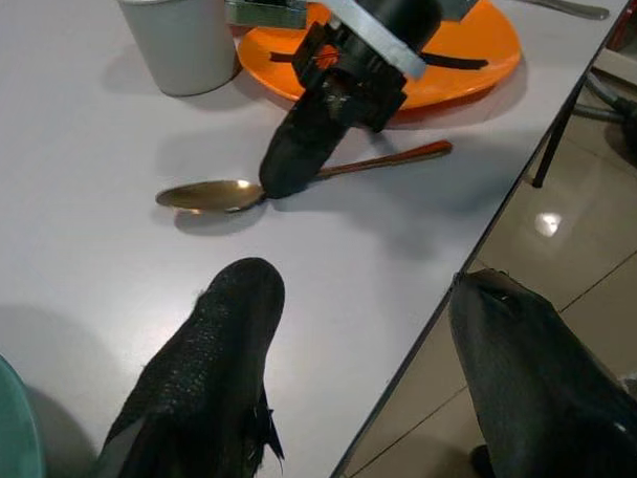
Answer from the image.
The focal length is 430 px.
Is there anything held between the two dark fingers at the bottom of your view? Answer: No, nothing.
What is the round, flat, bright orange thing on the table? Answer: It's an orange plate.
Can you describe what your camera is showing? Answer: Two dark gripper fingers are in front of a white table, where another black gripper-like device reaches down to a spoon near an orange plate and a pale cup.
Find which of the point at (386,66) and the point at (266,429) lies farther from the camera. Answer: the point at (386,66)
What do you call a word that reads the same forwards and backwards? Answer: It's called a palindrome.
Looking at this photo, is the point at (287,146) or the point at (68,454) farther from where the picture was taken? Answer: the point at (287,146)
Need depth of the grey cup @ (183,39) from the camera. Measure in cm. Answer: 32.7 cm
